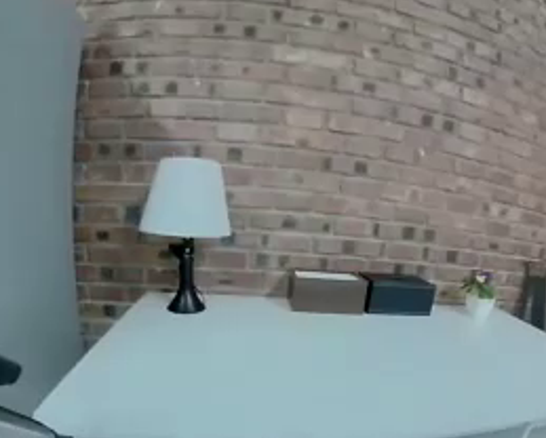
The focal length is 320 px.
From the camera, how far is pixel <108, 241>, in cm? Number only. 87.1
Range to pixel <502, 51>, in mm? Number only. 940
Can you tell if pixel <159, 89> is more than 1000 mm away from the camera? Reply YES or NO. NO
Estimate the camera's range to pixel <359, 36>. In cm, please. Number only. 89.8
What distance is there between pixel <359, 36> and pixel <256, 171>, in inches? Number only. 19.7
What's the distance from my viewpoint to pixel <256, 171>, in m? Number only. 0.899
